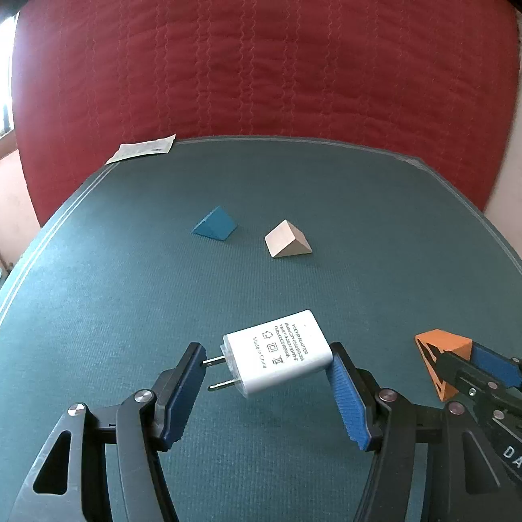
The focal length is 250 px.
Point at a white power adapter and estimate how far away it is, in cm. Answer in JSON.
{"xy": [278, 357], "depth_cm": 10.4}
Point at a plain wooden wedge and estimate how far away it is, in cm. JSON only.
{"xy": [288, 239], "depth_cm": 23.8}
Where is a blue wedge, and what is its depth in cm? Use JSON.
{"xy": [215, 224], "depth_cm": 26.3}
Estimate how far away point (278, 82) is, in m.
0.48
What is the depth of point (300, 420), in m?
0.14
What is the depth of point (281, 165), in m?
0.43
